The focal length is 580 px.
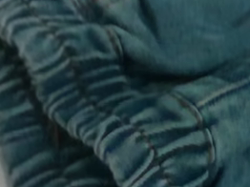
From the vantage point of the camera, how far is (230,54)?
277 millimetres

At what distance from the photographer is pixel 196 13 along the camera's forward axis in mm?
289

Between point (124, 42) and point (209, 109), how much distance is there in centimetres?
4.5

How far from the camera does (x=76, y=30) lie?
0.779 feet

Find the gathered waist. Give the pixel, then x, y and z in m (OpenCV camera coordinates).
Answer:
(96, 177), at (-0.011, 0.032, 0.220)

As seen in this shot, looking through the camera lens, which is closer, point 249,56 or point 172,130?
point 172,130

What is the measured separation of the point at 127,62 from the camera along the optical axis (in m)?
0.24

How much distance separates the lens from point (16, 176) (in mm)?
215

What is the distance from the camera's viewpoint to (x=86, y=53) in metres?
0.23

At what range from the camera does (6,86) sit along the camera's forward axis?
0.23m

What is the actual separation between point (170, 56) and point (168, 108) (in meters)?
0.03

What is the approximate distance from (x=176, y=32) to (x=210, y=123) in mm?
55

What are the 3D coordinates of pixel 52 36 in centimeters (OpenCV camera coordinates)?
(-2.8, -2.2, 23.1)

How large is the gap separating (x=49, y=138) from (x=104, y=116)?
0.90 inches

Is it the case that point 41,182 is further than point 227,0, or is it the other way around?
point 227,0

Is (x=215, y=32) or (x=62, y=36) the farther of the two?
(x=215, y=32)

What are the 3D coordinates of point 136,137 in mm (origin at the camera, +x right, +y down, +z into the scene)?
(4, 17, 218)

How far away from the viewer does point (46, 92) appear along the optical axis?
8.81 inches
